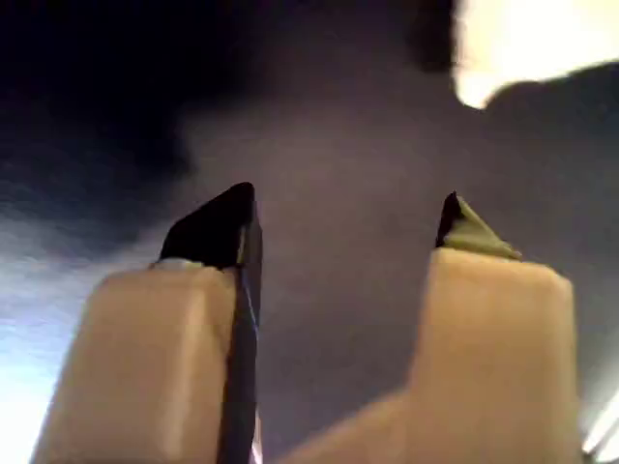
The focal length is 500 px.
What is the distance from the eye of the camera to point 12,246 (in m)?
0.16

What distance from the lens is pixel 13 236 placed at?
0.16m
